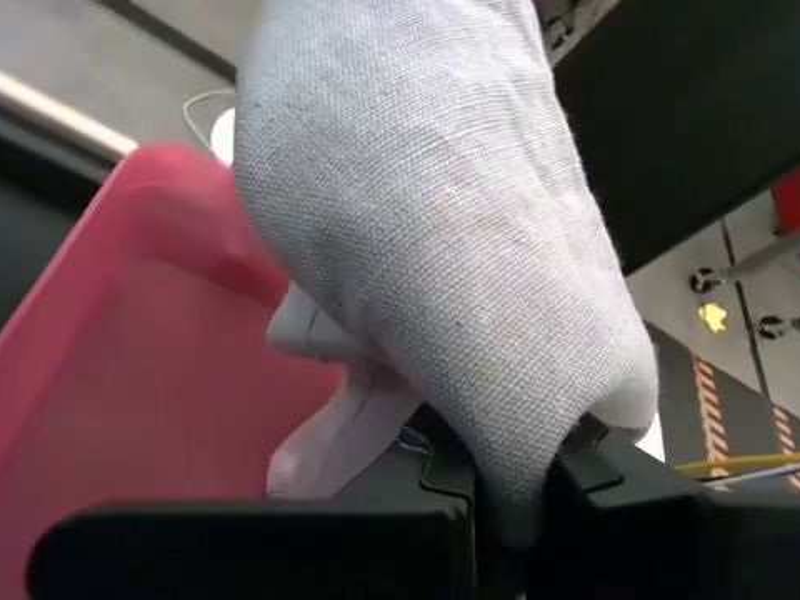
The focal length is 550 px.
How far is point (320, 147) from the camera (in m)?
0.083
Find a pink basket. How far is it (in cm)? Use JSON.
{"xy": [132, 400], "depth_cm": 20.3}
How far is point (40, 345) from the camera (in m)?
0.175
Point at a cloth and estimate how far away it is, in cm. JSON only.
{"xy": [417, 197], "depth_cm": 8.2}
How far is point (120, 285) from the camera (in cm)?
21.7
